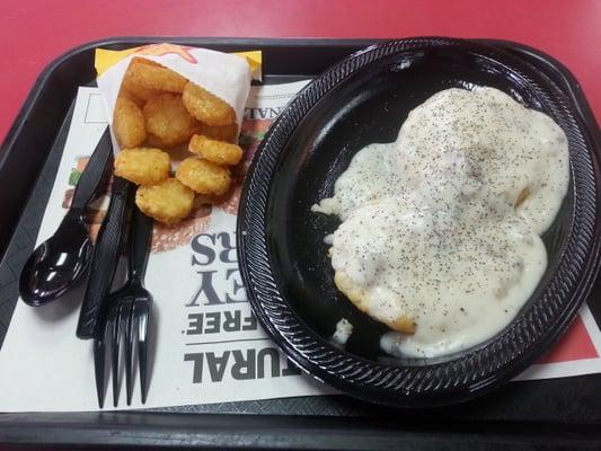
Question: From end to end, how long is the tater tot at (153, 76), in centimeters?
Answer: around 4.3 cm

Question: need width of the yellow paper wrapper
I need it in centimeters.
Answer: around 11.7 cm

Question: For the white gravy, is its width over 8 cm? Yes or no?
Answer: yes

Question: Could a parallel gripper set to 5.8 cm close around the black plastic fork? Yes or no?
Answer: yes

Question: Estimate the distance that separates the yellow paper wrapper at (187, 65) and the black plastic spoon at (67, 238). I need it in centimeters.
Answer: around 14.8 cm

